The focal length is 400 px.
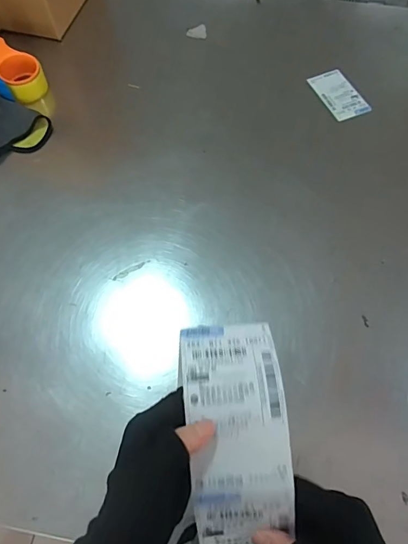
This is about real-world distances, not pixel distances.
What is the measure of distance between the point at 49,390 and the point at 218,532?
0.346 metres

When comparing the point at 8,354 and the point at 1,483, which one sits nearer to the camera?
the point at 1,483

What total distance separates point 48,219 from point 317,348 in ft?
1.617

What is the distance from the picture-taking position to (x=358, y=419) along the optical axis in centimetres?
55.3

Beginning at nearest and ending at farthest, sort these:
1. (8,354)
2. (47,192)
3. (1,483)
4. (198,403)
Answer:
(198,403) → (1,483) → (8,354) → (47,192)

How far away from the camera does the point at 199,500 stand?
0.313 m

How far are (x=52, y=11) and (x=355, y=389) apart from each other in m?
0.914

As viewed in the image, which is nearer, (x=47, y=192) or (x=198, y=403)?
(x=198, y=403)

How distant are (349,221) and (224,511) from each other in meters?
0.535

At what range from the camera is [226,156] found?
0.751 metres

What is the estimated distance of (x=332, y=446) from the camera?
0.541 metres

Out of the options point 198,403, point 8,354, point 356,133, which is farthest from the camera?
point 356,133

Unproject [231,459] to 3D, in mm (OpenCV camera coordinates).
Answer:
(21, 142, 308)

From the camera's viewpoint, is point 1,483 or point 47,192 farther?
point 47,192

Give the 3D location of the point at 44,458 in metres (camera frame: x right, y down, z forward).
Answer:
(-0.212, 0.247, 0.548)

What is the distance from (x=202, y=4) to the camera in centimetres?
88.4

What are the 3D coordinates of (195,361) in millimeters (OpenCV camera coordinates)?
(-7, 71, 320)

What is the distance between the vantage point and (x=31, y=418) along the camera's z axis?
0.569m

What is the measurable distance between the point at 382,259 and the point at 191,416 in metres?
0.467

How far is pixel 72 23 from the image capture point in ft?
2.837

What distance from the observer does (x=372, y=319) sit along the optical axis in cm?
60.9

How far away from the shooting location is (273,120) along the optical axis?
85.0cm

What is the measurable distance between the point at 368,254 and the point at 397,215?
13.3 centimetres
